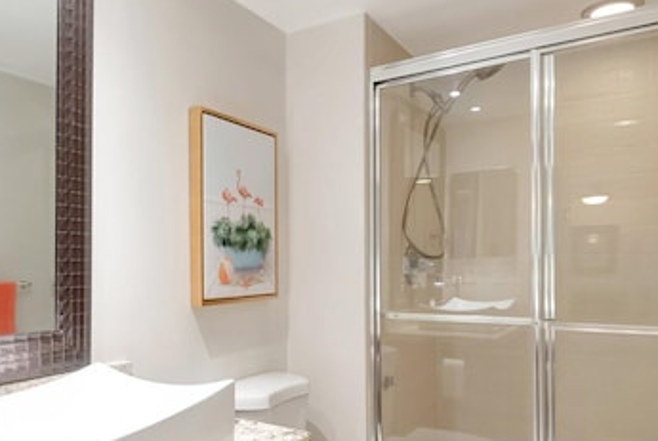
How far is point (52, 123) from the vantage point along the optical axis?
135 centimetres

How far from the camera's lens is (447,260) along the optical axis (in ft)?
7.87

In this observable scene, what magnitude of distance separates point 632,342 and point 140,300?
1771 millimetres

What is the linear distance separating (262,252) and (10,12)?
45.7 inches

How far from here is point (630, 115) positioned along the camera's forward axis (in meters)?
2.26

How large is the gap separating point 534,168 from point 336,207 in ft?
2.39

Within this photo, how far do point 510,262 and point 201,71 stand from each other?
137 centimetres

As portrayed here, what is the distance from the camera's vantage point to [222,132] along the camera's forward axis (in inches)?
76.1

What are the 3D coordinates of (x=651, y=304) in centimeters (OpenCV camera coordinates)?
(113, 31, 216)

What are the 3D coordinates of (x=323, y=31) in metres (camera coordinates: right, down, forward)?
(-0.04, -0.77, 2.37)

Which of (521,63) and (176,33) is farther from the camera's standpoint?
(521,63)

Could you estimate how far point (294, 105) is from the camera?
2.41 m

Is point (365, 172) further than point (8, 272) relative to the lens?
Yes

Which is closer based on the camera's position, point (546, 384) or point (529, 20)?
point (546, 384)

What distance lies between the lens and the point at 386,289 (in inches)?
91.2

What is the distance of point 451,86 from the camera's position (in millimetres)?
2371

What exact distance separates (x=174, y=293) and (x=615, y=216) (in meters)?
1.65

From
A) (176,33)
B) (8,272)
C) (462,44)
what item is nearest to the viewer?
(8,272)

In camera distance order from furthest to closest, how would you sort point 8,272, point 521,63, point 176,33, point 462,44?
1. point 462,44
2. point 521,63
3. point 176,33
4. point 8,272

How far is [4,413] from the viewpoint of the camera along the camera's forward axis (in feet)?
3.33

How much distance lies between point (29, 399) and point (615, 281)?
203 cm

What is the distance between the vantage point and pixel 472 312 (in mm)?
2288

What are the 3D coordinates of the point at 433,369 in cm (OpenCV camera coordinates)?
(45, 66, 250)
